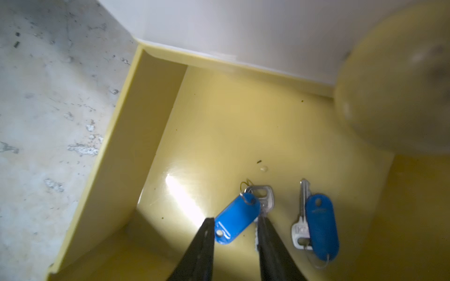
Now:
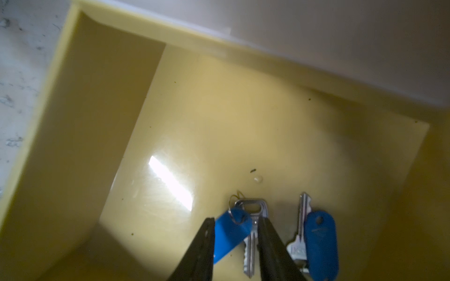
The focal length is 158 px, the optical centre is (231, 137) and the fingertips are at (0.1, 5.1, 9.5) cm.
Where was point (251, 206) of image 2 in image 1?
[258, 191]
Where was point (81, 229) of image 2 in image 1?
[123, 214]
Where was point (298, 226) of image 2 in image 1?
[300, 208]
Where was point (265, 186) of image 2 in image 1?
[270, 175]
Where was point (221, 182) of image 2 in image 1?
[233, 171]
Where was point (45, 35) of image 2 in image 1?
[98, 66]
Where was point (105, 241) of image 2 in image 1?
[141, 224]
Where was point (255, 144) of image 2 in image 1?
[260, 139]
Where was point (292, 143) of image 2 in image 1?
[291, 138]
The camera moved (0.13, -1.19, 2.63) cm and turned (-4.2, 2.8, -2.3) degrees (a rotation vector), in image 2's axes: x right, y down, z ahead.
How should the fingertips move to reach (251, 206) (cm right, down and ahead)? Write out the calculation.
In image 1: (258, 191)
Lens distortion: small
With the camera's turn undone = (258, 191) rotated by (4.2, -2.8, 2.3) degrees = (248, 179)
Parallax in y = 179 - 206 = -27 px
Pixels from centre = 179 - 137 = 42 px
Depth = (focal length × move down - pixels from centre × move ahead) / parallax = (158 × (-1.19) - 42 × 2.63) / (-27) = (-188.02 - 110.46) / (-27) = -298.48 / (-27) = 11.1 cm
Right of the camera ≈ 1.4 cm
Down from the camera ≈ 4.5 cm
Offset = (right, down, depth) - fingertips = (1.4, 4.5, 11.1) - (0.1, 5.1, 9.5) = (1.3, -0.6, 1.6) cm
Between the fingers? no
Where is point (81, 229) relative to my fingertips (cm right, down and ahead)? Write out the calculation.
In image 1: (123, 214)
Lens distortion: small
With the camera's turn undone = (123, 214) rotated by (4.2, -2.8, 2.3) degrees = (112, 198)
Parallax in x = 112 - 81 = 31 px
Pixels from centre = 112 - 231 = -119 px
Depth = (focal length × move right - pixels from centre × move ahead) / parallax = (158 × 0.13 - (-119) × 2.63) / 31 = (20.54 - (-312.97)) / 31 = 333.51 / 31 = 10.8 cm
Right of the camera ≈ -10.4 cm
Down from the camera ≈ 5.9 cm
Offset = (right, down, depth) - fingertips = (-10.4, 5.9, 10.8) - (0.1, 5.1, 9.5) = (-10.5, 0.8, 1.3) cm
Between the fingers? no
